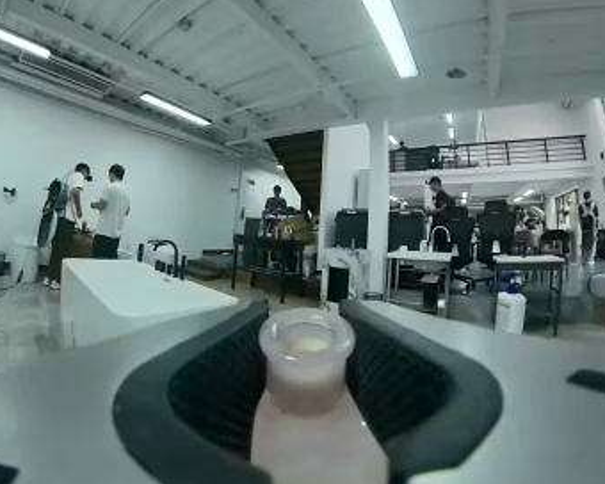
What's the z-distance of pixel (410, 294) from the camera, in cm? Estimated at 413.4 centimetres.
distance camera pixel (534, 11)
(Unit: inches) Depth: 60.8 inches.
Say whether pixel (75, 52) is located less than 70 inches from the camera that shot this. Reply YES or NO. NO
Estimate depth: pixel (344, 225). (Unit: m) The depth is 4.821 metres.
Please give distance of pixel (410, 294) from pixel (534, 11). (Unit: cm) They're about 404.5 centimetres apart.
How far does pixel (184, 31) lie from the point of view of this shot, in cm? It's 243.8 centimetres away.
